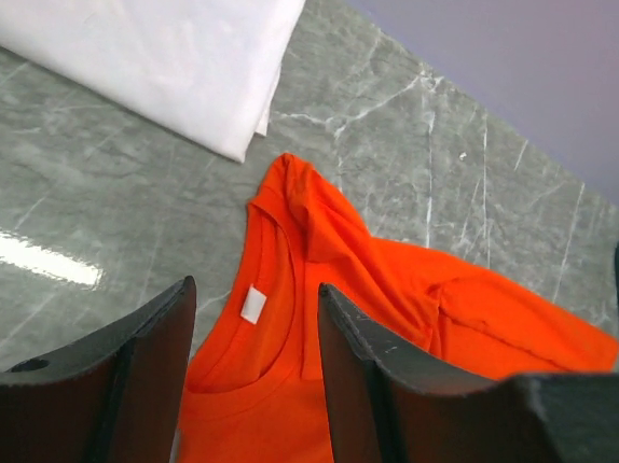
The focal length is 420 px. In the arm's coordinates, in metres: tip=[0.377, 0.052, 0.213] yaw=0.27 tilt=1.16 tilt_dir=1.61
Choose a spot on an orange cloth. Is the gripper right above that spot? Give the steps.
Orange cloth: pixel (253, 414)
Spot straight below the gripper: (143, 314)
Error right in the image ≈ 0.094 m
Error up in the image ≈ -0.077 m
Image right, in the arm's axes = (cos(yaw), sin(yaw)) = (cos(0.27), sin(0.27)) = (0.964, 0.267)
Image up, in the arm's axes = (-sin(yaw), cos(yaw)) = (-0.267, 0.964)
Move = error right * image right + error up * image up = 0.094 * (0.964, 0.267) + (-0.077) * (-0.267, 0.964) = (0.111, -0.049) m
Goal = tip + move = (0.377, 0.052) + (0.111, -0.049) = (0.488, 0.003) m
Length of the move = sqrt(0.111^2 + (-0.049)^2) = 0.121 m
Lined up (within 0.02 m)? 0.121 >= 0.02, so no
